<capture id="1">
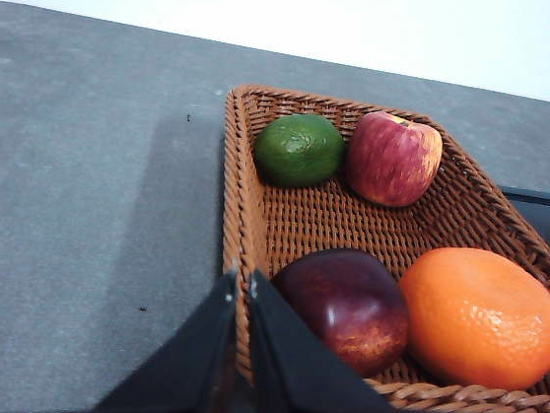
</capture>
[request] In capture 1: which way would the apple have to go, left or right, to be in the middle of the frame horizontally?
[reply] left
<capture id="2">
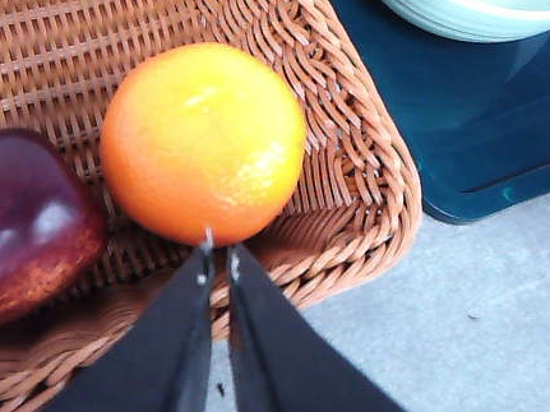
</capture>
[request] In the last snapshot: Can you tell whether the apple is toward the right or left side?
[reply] left
